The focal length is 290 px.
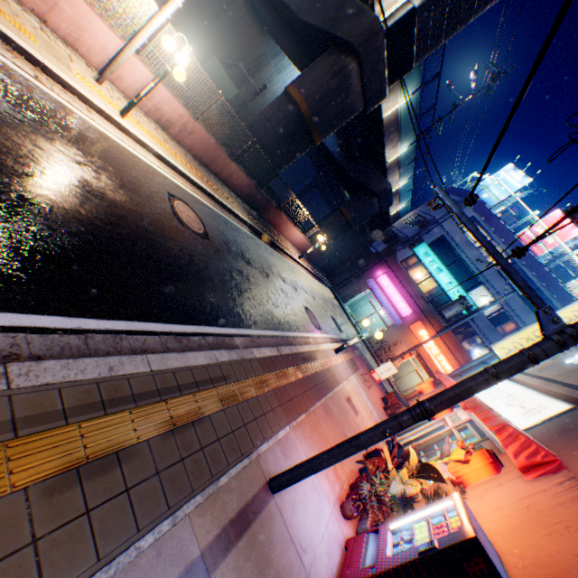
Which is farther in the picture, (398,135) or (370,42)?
(398,135)

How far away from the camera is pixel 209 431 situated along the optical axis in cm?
370

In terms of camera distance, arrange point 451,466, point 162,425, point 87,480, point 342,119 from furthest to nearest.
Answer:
point 342,119 > point 451,466 > point 162,425 > point 87,480

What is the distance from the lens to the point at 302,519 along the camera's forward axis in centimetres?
429

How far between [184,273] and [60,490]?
4253mm

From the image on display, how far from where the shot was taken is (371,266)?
28781 millimetres

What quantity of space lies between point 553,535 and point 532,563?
550 mm

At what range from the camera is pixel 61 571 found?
189 centimetres

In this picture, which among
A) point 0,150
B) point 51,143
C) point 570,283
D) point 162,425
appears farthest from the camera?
point 570,283

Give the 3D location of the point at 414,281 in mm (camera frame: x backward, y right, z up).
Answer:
(-28094, 12247, 746)

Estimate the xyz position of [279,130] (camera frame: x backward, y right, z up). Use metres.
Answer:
(-14.16, -0.46, 7.76)

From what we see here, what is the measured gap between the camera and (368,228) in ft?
138

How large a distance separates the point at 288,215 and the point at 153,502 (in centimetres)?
4227

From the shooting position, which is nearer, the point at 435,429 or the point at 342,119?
the point at 435,429

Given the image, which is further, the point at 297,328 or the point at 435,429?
the point at 435,429

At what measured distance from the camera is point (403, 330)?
90.0 feet

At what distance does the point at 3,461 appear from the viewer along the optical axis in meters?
1.94

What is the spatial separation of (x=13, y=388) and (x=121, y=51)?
27.2 ft

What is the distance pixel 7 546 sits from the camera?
1.76 m

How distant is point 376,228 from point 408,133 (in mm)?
23123

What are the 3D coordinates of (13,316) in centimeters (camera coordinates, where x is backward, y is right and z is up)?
(-273, -259, -26)

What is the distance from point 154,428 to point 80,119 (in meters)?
6.38

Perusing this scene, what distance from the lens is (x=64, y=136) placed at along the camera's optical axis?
509 cm
